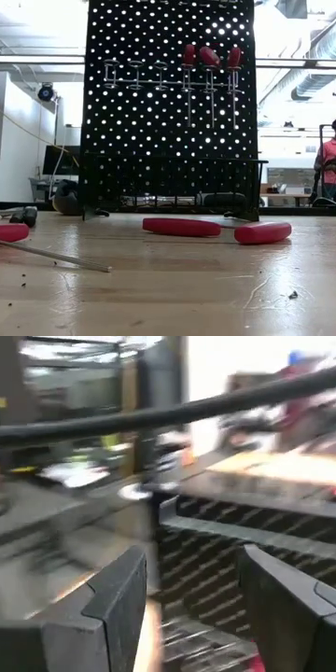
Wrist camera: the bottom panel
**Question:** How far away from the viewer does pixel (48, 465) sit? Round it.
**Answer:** around 251 cm

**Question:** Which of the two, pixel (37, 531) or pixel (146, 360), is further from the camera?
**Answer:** pixel (146, 360)

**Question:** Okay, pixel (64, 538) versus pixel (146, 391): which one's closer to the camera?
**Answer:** pixel (146, 391)

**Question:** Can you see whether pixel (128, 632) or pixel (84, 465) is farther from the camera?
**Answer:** pixel (84, 465)

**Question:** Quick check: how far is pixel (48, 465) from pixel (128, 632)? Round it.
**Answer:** around 265 cm

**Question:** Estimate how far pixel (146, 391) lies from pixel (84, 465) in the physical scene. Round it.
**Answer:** around 82 cm

